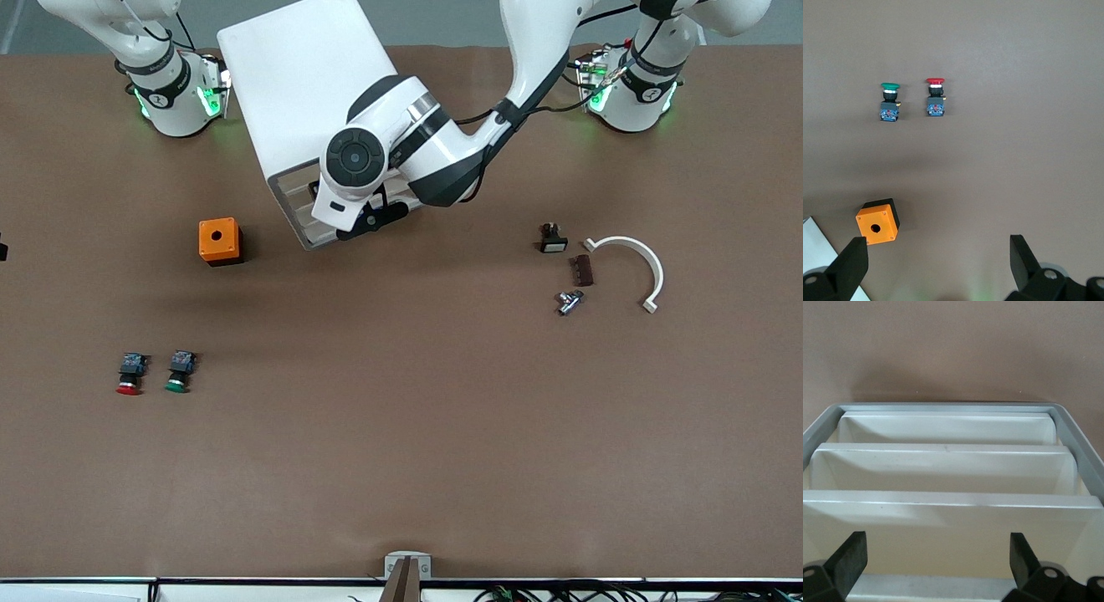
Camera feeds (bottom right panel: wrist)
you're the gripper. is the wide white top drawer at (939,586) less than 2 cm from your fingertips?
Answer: nope
